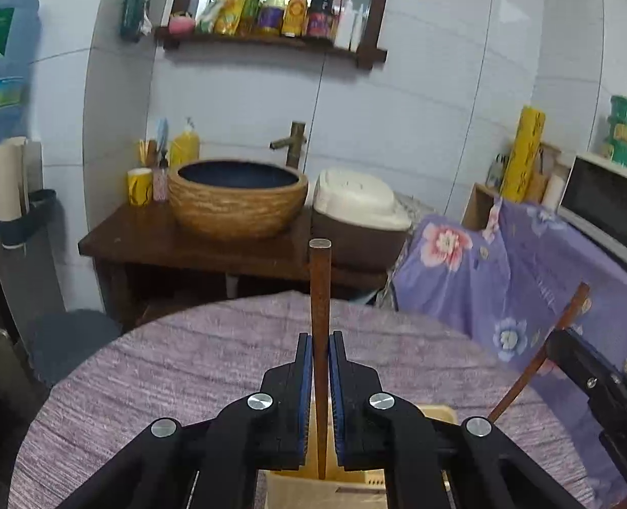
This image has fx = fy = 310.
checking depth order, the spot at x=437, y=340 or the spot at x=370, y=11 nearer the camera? spot at x=437, y=340
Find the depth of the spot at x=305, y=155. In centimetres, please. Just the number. 104.3
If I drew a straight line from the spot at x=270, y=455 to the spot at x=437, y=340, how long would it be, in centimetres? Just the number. 51.5
